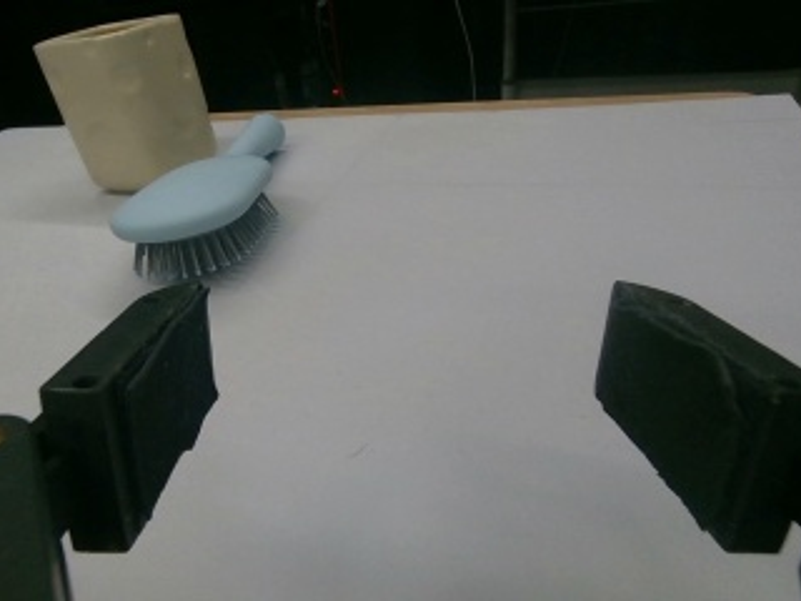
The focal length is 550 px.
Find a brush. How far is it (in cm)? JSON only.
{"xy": [196, 219], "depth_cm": 24.7}
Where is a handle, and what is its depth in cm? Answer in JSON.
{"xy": [261, 136], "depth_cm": 40.6}
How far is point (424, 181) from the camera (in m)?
0.348
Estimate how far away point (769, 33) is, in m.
1.243
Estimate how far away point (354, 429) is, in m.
0.187
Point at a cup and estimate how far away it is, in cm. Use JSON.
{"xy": [118, 66], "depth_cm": 34.5}
